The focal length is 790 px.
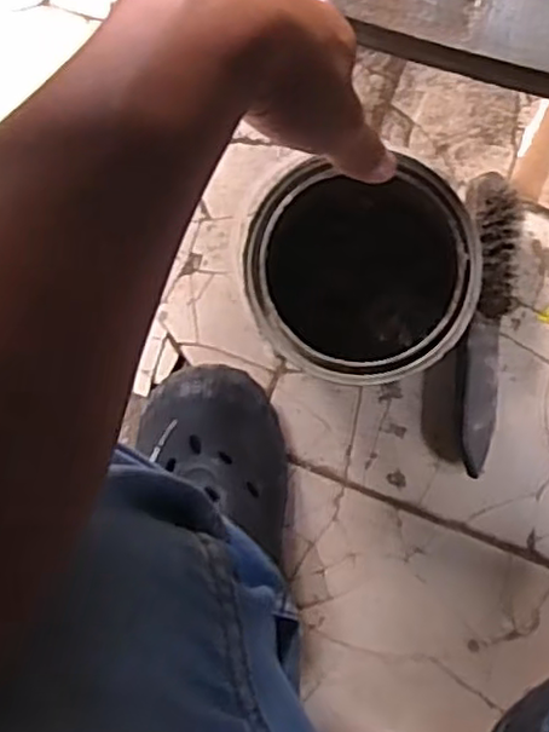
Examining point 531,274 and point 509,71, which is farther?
point 531,274

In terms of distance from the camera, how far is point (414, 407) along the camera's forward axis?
639mm

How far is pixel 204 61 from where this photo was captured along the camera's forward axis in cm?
22.6

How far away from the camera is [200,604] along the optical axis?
29.0cm

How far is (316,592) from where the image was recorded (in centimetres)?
64.7

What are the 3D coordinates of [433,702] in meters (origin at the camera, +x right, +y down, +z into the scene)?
(0.127, 0.259, 0.643)

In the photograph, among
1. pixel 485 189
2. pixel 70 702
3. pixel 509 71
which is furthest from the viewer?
pixel 485 189

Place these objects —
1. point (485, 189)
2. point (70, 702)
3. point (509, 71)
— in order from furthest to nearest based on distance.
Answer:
1. point (485, 189)
2. point (509, 71)
3. point (70, 702)

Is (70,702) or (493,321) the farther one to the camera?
(493,321)

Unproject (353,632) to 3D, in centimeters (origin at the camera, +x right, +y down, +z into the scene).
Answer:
(6.5, 20.5, 64.5)

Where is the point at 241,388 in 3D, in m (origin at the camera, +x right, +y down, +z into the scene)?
(-0.023, 0.015, 0.605)

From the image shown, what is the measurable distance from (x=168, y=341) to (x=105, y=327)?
17.37 inches

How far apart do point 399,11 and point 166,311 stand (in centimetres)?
34.8

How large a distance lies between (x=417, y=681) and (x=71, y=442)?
1.654ft

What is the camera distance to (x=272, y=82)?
25.7cm

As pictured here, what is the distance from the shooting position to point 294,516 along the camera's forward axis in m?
0.65

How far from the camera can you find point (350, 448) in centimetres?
64.8

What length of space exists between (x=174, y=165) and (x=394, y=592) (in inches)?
19.29

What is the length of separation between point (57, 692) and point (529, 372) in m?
0.47

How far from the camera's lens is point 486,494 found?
634 millimetres

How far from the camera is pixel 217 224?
2.159 ft

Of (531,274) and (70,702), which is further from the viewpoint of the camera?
(531,274)

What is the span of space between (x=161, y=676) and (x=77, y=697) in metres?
0.03
